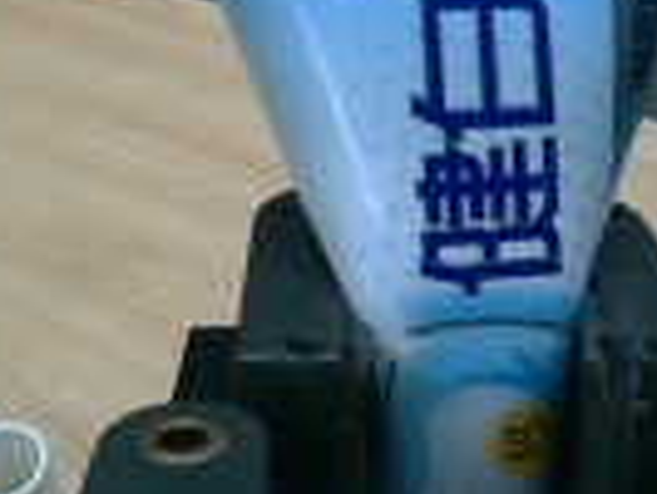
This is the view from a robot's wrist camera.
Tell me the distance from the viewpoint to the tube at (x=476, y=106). 78 mm
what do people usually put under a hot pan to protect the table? a trivet or heat mat
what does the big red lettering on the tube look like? the big lettering is actually dark blue, not red, and it's made of blocky chinese characters.
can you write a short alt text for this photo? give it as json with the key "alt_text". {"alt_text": "a blue and white tube between black gripper jaws above a light wood-grain surface"}
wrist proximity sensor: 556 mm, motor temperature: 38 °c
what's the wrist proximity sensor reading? the wrist proximity sensor reads 556 mm.
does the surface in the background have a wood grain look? yes, it does
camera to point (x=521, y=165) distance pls 80 mm
